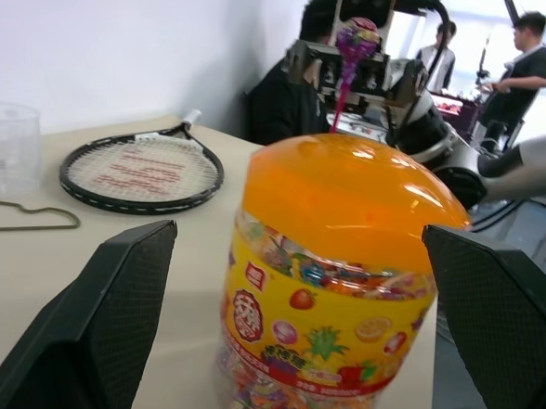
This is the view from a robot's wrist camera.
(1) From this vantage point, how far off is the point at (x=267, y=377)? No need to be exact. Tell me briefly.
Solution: 0.22 meters.
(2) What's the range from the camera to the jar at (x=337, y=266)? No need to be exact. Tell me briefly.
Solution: I'd say 0.18 meters.
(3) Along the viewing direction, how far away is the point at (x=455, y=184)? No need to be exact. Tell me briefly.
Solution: 0.40 meters or so.
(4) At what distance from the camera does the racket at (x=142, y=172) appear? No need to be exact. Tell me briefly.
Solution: Around 0.63 meters.
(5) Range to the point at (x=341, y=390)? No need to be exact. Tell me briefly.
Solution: It's 0.21 meters away.
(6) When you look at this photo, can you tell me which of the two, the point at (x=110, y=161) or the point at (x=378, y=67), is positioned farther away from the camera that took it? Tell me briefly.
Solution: The point at (x=110, y=161) is the more distant one.
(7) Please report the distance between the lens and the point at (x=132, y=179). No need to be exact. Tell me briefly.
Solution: 0.59 meters from the camera.
